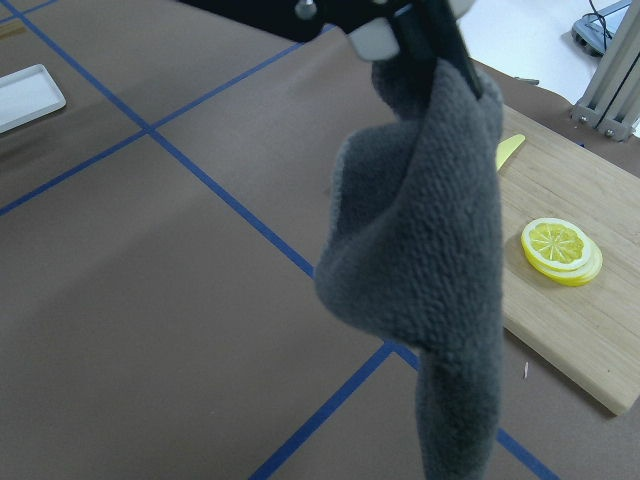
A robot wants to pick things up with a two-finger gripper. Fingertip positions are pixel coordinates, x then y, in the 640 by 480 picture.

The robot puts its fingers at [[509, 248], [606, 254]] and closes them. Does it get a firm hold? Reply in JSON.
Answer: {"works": true}

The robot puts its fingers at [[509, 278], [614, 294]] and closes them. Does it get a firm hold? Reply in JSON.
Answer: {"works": false, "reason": "slips"}

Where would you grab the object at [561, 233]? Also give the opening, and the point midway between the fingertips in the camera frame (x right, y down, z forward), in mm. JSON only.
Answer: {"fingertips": [[511, 231], [603, 284]], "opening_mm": 90, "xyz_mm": [217, 17, 427]}

